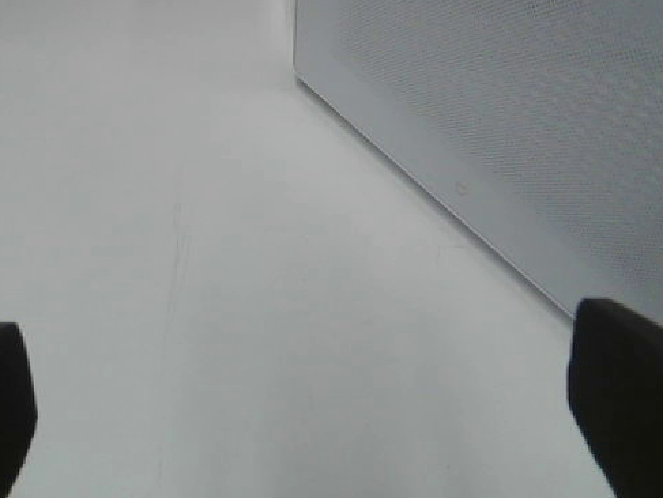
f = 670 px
camera distance difference the surface at (2, 143) vs the surface at (631, 210): 0.141 meters
the surface at (349, 11) compared to the surface at (463, 466), nearer: the surface at (463, 466)
the surface at (621, 80) vs the surface at (85, 310) farther: the surface at (85, 310)
